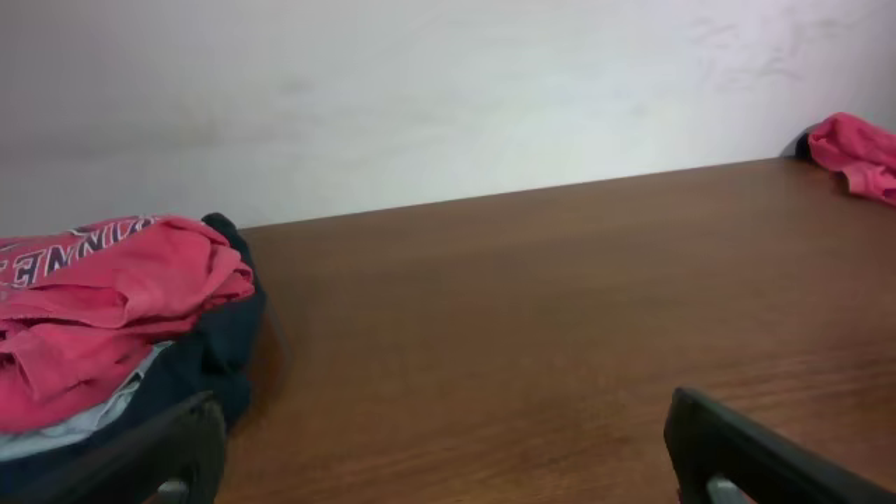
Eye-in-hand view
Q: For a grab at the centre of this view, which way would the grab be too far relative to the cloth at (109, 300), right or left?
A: right
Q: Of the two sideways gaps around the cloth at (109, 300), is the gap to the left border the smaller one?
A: yes
